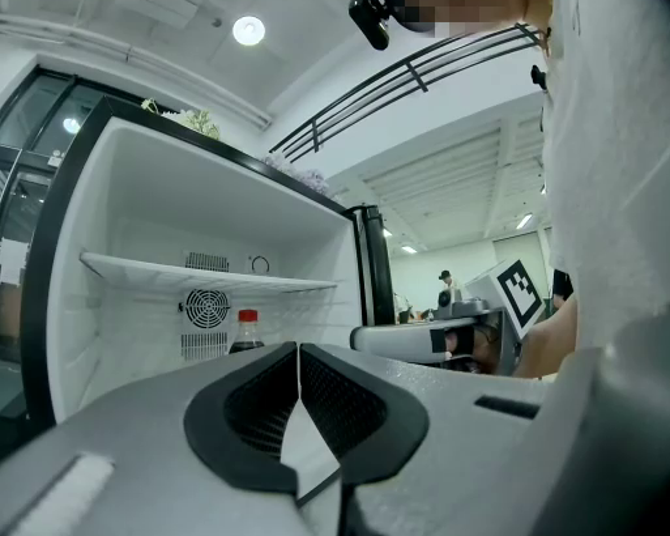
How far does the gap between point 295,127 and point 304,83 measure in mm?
1071

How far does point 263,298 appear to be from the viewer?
0.41 meters

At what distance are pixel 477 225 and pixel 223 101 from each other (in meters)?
5.99

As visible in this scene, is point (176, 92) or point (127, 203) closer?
point (127, 203)

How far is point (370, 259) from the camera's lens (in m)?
0.35

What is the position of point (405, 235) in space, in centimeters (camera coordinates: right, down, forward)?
(168.4, -73.6, 460.2)

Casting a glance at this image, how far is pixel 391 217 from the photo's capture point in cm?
368.3

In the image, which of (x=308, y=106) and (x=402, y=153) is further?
(x=308, y=106)

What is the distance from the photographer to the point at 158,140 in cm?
11.4

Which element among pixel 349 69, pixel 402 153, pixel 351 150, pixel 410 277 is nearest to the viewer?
pixel 402 153

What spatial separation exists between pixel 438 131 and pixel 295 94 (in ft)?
9.95

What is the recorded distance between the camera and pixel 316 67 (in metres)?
2.46

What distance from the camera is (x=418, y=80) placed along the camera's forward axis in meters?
1.58

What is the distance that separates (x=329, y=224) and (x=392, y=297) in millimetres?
171

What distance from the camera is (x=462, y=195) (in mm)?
2966

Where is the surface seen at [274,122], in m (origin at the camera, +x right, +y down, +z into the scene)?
(-1.151, -3.011, 3.288)

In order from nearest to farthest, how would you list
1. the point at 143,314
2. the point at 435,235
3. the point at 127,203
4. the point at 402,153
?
the point at 127,203 → the point at 143,314 → the point at 402,153 → the point at 435,235

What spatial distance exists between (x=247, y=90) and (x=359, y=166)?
10.298 feet

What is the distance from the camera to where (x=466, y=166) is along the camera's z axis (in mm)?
2265

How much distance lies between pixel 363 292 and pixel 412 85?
2597 millimetres

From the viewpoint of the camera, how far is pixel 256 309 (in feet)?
1.29

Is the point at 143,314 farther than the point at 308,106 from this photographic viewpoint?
No

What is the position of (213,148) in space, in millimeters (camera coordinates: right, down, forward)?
(-125, -126, 159)
